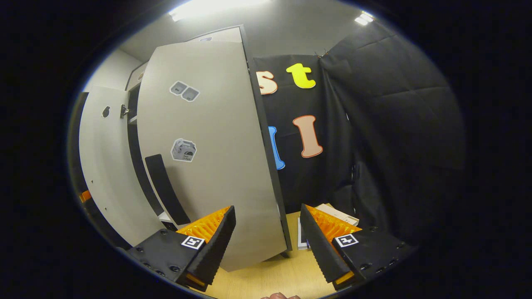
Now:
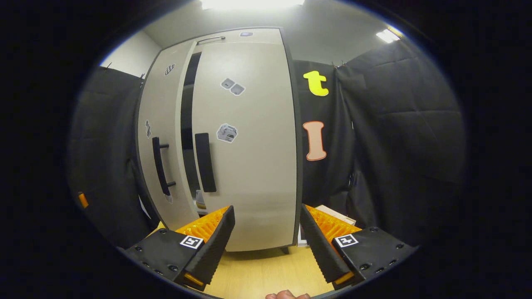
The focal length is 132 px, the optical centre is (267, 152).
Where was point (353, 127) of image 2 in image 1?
[347, 116]
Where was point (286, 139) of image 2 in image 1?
[252, 143]
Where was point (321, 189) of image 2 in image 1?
[322, 186]
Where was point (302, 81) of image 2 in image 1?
[286, 75]
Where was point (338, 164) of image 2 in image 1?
[336, 157]
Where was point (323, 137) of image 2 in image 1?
[317, 131]
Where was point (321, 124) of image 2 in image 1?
[312, 118]
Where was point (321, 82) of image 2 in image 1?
[307, 74]
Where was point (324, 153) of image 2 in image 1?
[320, 148]
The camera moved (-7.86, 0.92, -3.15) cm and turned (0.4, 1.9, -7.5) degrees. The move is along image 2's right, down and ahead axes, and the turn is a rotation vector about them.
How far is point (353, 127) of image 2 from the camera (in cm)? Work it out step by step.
In image 1: (347, 116)
Lens distortion: too large to triangulate
Estimated depth: about 85.3 cm
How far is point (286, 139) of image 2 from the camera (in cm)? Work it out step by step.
In image 1: (252, 143)
Lens distortion: small
Corrected for the turn = (252, 143) rotated by (-0.4, -1.9, 7.5) degrees = (249, 142)
Disparity in x = 249 - 286 = -37 px
Pixels from centre = 249 - 267 = -18 px
Depth = (focal length * move right - pixels from centre * move ahead) / disparity = (132 * (-7.86) - (-18) * (-3.15)) / (-37) = (-1037.52 - 56.7) / (-37) = -1094.22 / (-37) = 29.6 cm
